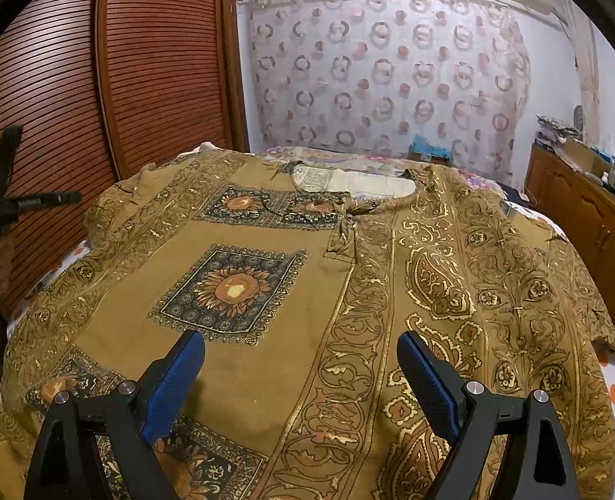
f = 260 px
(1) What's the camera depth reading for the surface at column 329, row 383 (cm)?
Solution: 13 centimeters
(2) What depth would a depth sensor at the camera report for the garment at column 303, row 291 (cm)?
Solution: 19 centimeters
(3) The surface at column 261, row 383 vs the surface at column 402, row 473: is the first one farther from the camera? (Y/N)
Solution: Y
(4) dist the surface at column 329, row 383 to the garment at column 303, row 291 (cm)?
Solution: 8 centimeters
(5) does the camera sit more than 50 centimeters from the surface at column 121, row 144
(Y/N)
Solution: Y
